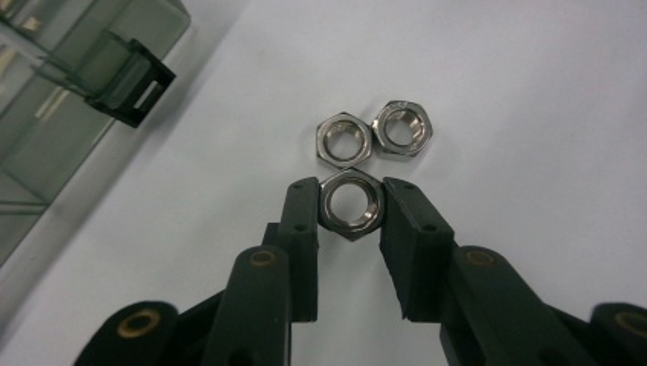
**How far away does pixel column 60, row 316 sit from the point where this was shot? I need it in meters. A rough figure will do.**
That's 0.13 m.

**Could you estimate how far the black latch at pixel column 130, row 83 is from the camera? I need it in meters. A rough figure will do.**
Maybe 0.11 m.

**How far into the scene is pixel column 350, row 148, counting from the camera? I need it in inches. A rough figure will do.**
I'd say 5 in.

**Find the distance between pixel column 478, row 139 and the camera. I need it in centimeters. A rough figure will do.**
Around 14 cm.

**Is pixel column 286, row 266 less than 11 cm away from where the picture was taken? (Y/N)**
Y

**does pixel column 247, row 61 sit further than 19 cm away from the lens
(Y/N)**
N

